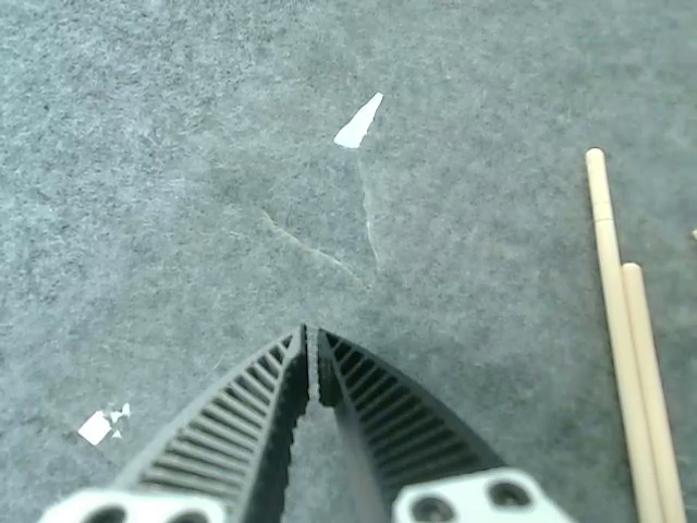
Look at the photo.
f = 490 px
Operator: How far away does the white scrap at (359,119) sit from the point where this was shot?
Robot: Approximately 18 cm
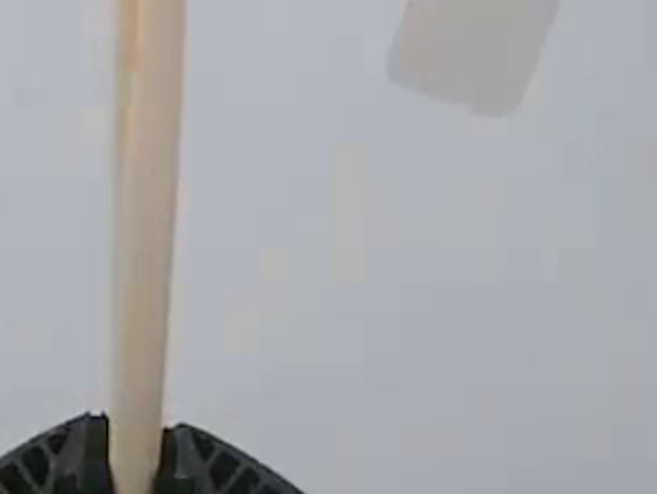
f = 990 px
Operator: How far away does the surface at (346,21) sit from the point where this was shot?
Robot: Approximately 43 cm
